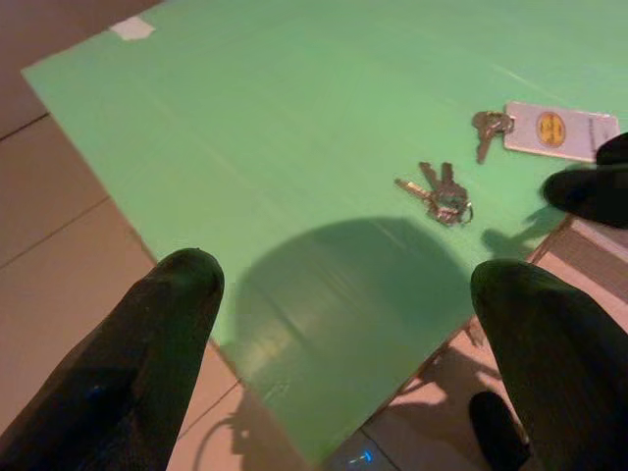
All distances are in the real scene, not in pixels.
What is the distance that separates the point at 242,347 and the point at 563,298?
0.630 feet

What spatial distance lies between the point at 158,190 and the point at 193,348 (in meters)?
0.241

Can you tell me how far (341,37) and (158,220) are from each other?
24.3cm

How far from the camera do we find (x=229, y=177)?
0.986 feet

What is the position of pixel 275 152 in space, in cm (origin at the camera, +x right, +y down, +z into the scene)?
(-3.3, -6.4, 31.0)

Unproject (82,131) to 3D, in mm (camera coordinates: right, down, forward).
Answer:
(-202, -89, 339)

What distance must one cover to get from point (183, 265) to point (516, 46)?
15.04 inches

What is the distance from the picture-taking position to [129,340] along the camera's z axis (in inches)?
2.48

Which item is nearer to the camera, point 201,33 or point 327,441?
point 327,441

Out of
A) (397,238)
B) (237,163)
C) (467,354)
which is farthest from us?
(467,354)

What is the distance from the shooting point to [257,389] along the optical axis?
0.727 ft

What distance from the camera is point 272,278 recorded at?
0.841ft

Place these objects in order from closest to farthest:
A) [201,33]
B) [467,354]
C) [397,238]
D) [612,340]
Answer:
[612,340] → [397,238] → [201,33] → [467,354]

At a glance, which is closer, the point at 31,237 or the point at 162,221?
the point at 162,221

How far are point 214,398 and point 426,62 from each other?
64.2 centimetres

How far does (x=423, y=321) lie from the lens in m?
0.235

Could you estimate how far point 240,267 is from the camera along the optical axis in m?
0.261

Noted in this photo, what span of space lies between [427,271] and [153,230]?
0.190 metres

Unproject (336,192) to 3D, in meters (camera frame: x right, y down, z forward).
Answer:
(0.013, -0.031, 0.286)

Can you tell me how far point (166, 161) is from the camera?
31.4 cm

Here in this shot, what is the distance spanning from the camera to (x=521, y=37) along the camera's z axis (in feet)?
1.187

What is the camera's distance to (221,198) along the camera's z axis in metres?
0.291

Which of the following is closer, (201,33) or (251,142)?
(251,142)
